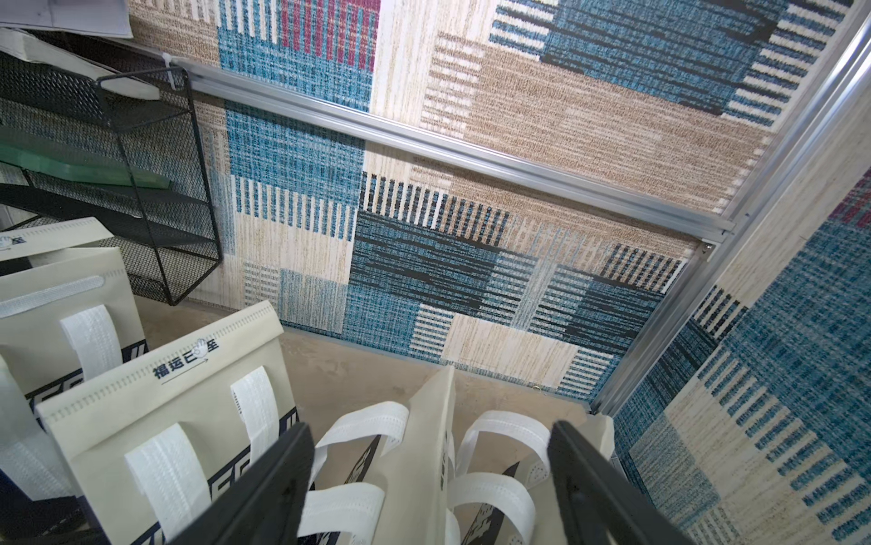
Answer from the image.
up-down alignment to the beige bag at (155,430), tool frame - down 10 cm
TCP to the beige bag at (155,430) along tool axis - 8 cm
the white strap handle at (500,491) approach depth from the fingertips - 6 cm
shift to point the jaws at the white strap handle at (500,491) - right 5 cm, down 13 cm
